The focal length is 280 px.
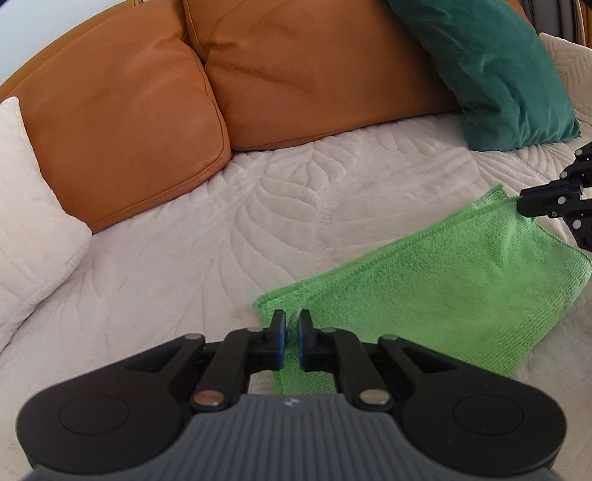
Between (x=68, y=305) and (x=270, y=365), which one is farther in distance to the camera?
(x=68, y=305)

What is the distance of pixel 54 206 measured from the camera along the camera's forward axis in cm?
21.9

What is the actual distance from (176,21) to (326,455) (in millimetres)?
559

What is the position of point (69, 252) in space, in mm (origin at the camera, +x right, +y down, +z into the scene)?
(-230, 11, 219)

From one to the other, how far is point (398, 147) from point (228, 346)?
328mm

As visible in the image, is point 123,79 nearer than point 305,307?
No

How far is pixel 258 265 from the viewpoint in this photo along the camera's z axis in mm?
222

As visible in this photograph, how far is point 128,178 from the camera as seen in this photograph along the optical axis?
0.309 meters

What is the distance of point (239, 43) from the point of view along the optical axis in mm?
348

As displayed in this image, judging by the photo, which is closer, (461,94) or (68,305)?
(68,305)

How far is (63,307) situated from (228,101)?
0.347 m

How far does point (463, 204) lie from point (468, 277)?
3.69 inches

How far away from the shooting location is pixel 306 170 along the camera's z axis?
319mm

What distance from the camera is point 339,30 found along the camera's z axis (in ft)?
1.144

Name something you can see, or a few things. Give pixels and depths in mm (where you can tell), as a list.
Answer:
- white pillow [22, 206]
- dark green velvet pillow [497, 70]: 259 mm
- white quilted cover [222, 236]: 259 mm
- green microfibre towel [441, 292]: 163 mm

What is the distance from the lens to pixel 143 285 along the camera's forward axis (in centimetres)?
22.5

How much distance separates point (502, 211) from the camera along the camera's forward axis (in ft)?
0.633

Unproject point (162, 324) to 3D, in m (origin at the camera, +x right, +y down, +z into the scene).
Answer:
(-0.101, 0.063, 0.190)
